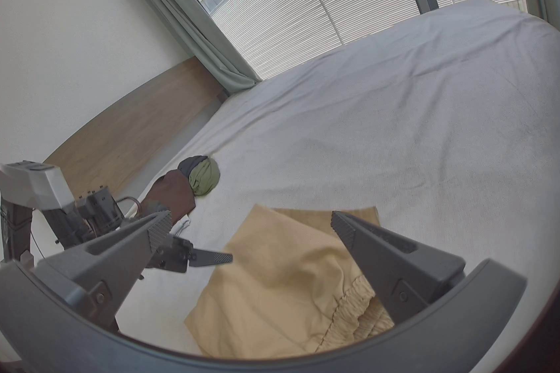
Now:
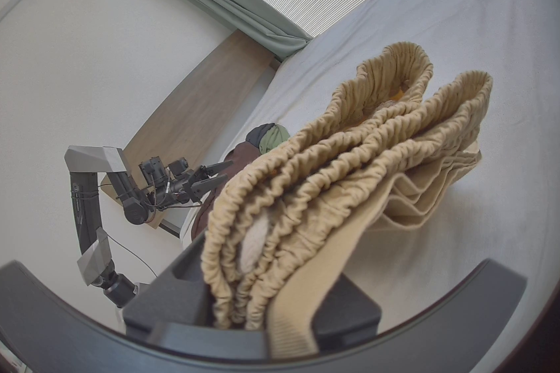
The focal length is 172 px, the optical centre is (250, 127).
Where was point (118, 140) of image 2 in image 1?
[50, 139]
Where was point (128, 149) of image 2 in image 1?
[58, 153]
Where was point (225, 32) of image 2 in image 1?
[182, 56]
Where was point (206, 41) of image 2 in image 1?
[161, 60]
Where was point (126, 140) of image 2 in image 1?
[58, 142]
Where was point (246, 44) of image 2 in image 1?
[199, 72]
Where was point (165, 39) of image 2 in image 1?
[122, 47]
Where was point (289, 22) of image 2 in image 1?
[243, 62]
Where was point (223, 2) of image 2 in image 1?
[187, 26]
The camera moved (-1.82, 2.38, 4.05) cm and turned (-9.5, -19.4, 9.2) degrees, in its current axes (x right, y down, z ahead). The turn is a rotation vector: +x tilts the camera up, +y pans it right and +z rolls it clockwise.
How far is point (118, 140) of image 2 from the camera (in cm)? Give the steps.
In image 1: (50, 139)
Lens distortion: too large to triangulate
Depth by eye ≈ 82.3 cm
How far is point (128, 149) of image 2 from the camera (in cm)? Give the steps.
In image 1: (58, 153)
Lens distortion: too large to triangulate
Depth by eye ≈ 82.9 cm
